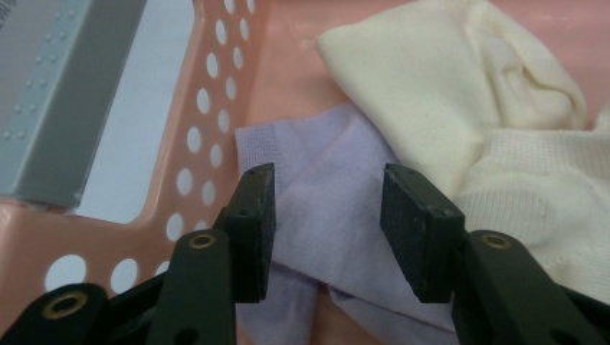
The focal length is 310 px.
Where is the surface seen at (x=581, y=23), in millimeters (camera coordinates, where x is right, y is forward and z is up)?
(118, 132, 63)

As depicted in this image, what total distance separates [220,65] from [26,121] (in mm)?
70

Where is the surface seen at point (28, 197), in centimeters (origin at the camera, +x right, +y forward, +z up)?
(-5.4, 6.0, -0.5)

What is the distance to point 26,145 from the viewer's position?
6.1cm

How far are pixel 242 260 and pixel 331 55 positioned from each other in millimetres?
86

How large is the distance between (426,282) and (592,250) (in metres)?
0.043

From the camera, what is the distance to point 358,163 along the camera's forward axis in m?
0.103

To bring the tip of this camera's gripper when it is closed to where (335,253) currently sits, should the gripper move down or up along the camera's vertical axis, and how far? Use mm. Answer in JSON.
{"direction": "down", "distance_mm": 18}

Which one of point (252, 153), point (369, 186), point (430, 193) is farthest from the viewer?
point (252, 153)

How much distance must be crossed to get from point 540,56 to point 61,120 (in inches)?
6.04

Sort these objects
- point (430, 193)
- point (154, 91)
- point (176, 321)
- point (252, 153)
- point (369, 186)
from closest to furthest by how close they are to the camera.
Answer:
point (176, 321), point (430, 193), point (369, 186), point (252, 153), point (154, 91)

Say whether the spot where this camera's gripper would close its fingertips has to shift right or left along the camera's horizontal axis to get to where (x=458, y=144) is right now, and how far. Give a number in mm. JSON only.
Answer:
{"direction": "right", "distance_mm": 43}

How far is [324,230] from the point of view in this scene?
0.107m

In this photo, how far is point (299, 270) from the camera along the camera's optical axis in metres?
0.095

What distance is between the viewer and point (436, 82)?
0.111 meters

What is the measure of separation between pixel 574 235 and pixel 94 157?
12.0cm

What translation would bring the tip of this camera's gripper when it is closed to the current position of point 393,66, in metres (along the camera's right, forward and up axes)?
(0.024, 0.003, 0.046)

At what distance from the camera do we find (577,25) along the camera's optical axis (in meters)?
0.132

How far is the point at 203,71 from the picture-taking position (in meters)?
0.111

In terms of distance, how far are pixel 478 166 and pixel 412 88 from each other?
3.6 centimetres

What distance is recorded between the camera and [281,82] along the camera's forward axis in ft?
0.493

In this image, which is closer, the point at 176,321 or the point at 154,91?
the point at 176,321

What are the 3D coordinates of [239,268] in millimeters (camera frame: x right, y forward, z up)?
(-15, 72, -22)

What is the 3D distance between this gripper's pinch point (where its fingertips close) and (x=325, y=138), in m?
0.028

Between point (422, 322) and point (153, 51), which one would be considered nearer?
point (422, 322)

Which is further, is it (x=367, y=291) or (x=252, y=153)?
(x=252, y=153)

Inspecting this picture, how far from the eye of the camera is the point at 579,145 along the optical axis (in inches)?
3.55
